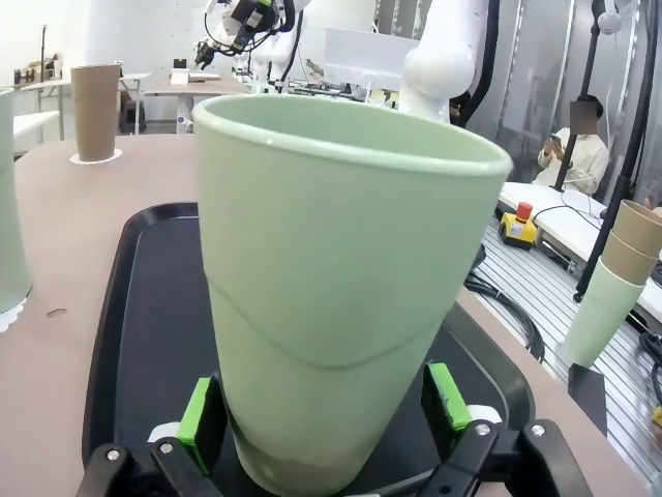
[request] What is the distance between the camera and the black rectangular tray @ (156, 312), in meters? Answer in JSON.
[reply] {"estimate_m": 0.257}
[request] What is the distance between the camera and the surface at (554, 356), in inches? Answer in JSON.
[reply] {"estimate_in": 18.9}
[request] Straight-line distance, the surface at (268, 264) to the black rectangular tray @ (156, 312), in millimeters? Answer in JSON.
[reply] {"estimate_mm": 216}
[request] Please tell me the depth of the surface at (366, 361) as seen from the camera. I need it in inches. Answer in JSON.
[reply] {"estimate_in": 3.6}
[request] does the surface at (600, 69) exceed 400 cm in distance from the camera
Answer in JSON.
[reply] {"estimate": false}
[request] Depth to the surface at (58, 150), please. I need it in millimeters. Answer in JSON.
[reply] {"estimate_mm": 611}
